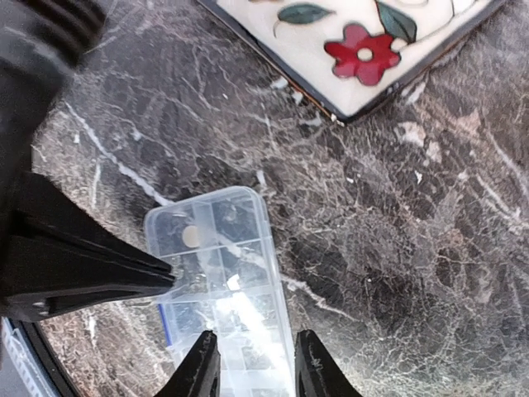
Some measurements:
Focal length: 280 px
gap between jaw tips and the floral plate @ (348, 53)? In metres, please. Answer: 0.139
